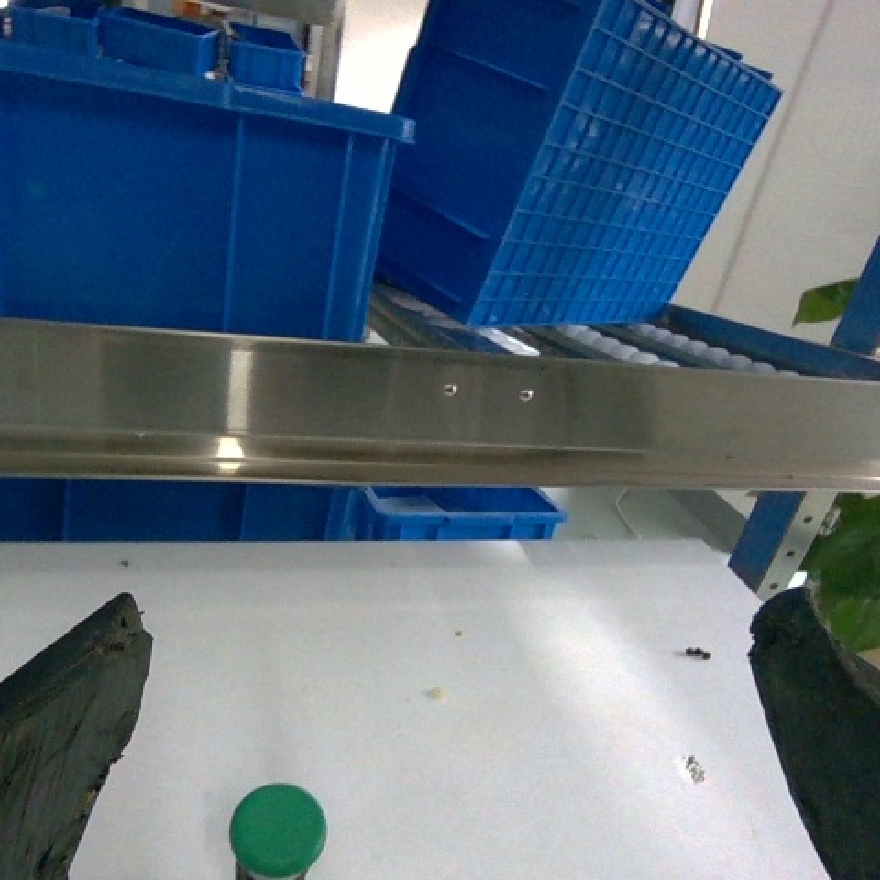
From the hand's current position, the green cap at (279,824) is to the left.
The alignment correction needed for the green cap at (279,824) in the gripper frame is 5.0 centimeters left and 19.9 centimeters down.
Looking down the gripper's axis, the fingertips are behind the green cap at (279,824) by 9.7 centimeters.
